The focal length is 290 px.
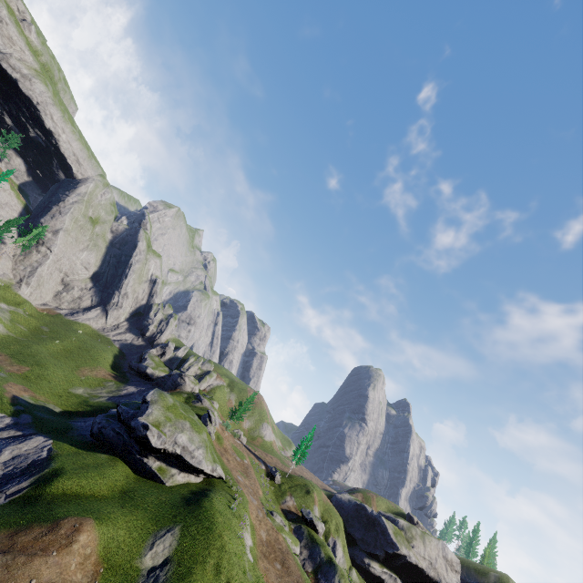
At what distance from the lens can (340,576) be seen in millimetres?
36719

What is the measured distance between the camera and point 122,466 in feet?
98.6

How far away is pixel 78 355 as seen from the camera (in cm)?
5691

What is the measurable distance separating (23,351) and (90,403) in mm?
15049

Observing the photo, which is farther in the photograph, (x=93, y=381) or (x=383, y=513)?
(x=383, y=513)

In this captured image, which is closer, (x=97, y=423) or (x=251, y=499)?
(x=97, y=423)

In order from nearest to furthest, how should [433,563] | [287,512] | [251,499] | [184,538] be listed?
[184,538] → [251,499] → [287,512] → [433,563]

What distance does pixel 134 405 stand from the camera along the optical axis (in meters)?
36.0

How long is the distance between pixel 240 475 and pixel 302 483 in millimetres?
19642

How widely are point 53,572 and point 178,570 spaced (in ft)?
26.6

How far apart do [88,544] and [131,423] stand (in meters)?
11.4

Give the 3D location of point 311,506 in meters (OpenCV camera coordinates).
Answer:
(3.36, 36.93, 49.97)

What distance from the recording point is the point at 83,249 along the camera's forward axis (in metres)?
75.8

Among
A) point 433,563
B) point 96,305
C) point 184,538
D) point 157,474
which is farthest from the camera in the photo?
point 96,305

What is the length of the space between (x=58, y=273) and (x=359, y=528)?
8583cm

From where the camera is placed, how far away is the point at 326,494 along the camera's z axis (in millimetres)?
62062

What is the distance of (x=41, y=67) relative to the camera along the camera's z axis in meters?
73.4

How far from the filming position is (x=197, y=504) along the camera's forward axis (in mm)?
27203

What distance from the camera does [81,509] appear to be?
22.5 meters

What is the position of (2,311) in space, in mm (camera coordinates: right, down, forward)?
(-52307, 3707, 52719)

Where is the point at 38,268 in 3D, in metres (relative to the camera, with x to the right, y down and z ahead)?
(-56.42, -5.18, 65.06)

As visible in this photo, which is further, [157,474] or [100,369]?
[100,369]

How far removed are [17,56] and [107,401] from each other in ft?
271
